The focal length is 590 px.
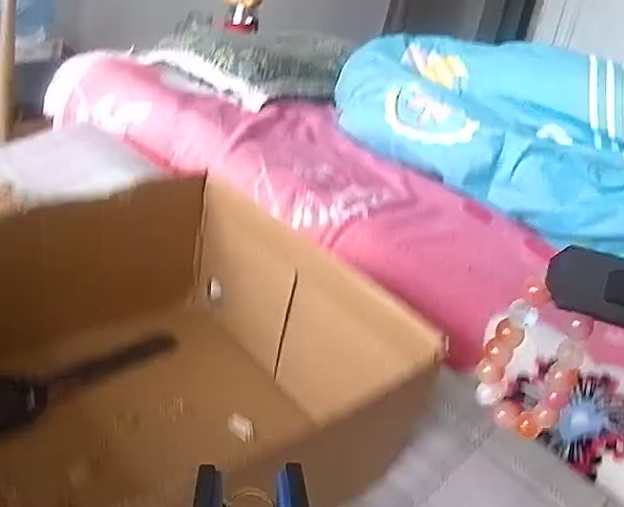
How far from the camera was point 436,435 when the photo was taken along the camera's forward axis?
15.40 inches

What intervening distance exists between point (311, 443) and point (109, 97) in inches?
28.72

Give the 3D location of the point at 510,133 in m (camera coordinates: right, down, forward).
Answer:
(0.260, -0.162, 0.728)

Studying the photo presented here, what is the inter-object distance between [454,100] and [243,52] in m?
0.34

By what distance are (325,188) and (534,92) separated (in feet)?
1.36

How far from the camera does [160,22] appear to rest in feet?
7.20

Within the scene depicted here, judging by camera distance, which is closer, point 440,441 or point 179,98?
point 440,441

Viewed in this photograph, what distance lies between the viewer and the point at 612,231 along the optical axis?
695 mm

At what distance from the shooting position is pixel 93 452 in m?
0.32

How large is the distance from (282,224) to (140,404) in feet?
0.50

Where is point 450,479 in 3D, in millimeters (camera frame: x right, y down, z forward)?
(96, 148, 363)

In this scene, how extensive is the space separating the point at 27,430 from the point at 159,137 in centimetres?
49.8

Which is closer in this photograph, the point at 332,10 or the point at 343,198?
the point at 343,198

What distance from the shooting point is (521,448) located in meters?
0.39

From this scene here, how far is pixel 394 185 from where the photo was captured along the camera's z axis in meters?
0.74

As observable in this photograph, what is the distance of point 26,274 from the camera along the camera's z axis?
35.6 cm

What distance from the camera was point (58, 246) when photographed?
36.7 centimetres

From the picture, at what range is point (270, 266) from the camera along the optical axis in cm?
40.5

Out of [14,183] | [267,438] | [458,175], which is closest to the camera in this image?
[267,438]

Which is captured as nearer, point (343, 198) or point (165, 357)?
point (165, 357)

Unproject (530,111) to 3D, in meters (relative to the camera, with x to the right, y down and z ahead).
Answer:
(0.331, -0.221, 0.829)

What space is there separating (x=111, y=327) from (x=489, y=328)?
31.4cm

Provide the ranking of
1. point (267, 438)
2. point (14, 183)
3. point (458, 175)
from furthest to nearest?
1. point (458, 175)
2. point (14, 183)
3. point (267, 438)
